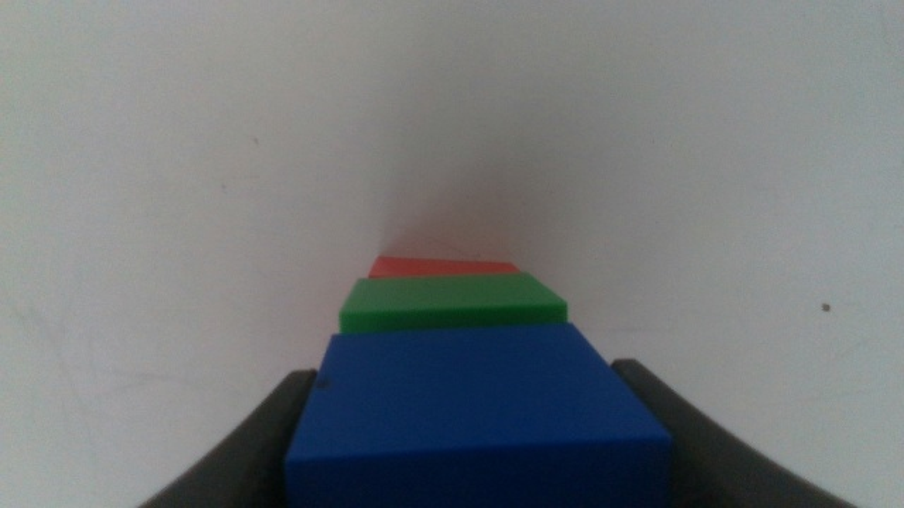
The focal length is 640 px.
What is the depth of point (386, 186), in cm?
22.4
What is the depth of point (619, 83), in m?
0.23
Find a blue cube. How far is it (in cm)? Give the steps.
Pixel: (462, 416)
Endpoints: (302, 415), (651, 415)
Span in pixels = 651 − 302 = 349 px
Physical span ≈ 5.3 cm
Distance = focal length × physical span / span in pixels = 640 × 5.3 / 349 = 9.7 cm
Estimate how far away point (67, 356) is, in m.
0.22
